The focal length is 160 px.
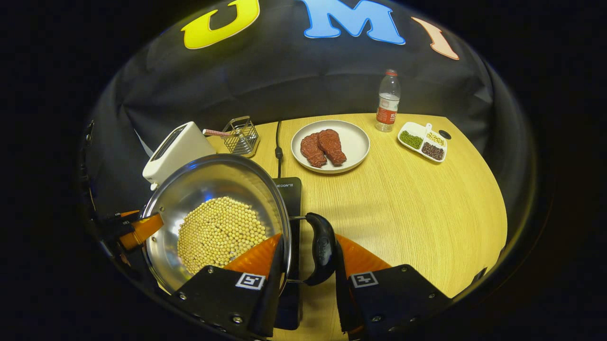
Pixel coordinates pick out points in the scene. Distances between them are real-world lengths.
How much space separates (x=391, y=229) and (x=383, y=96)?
0.376 metres

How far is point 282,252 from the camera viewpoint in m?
0.108

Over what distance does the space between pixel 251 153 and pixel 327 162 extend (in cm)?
21.6

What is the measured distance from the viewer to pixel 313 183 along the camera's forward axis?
338 millimetres

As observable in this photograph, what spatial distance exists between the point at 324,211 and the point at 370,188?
0.114 m

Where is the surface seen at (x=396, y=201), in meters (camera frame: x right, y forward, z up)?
(0.191, 0.269, -0.065)

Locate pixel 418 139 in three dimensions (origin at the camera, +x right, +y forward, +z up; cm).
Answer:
(34.3, 35.0, 11.6)

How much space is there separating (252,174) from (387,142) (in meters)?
0.383

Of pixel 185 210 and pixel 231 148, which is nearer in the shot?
pixel 185 210

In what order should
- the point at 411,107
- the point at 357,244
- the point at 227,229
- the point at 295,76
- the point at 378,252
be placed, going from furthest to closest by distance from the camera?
the point at 411,107 > the point at 295,76 > the point at 378,252 > the point at 227,229 > the point at 357,244

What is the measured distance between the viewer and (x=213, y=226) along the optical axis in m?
0.191

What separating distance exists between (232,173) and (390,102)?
42.4 centimetres

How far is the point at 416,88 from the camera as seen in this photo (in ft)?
1.198

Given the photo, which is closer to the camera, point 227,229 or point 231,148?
point 227,229

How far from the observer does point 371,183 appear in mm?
311

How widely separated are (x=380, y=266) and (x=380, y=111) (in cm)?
44.4

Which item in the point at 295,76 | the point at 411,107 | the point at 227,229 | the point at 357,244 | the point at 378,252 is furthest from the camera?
the point at 411,107

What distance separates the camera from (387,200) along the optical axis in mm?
276

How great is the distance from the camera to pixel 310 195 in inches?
12.57

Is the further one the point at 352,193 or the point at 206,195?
the point at 352,193

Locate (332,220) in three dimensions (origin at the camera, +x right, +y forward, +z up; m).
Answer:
(0.054, 0.273, -0.101)

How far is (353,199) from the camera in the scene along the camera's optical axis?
0.296m

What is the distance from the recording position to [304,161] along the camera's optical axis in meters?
0.369
